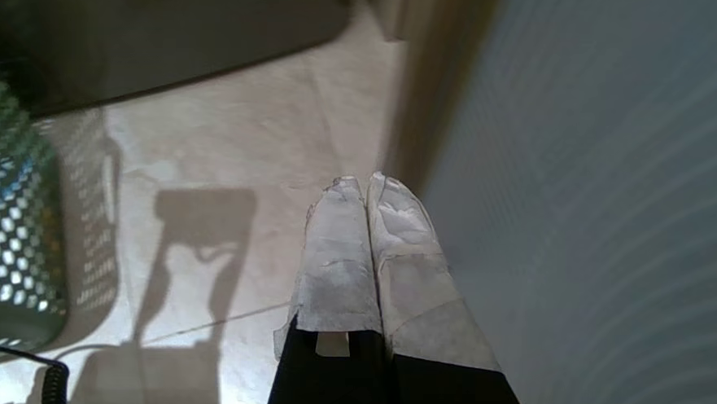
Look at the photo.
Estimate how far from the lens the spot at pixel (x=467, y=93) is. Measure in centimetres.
37.2

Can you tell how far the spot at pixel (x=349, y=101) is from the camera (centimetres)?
80.7

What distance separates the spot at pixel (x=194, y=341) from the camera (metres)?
0.672

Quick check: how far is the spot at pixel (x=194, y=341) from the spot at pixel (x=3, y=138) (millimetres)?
334

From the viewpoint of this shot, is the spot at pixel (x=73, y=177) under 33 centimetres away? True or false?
False.

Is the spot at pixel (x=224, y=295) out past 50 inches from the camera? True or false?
False.

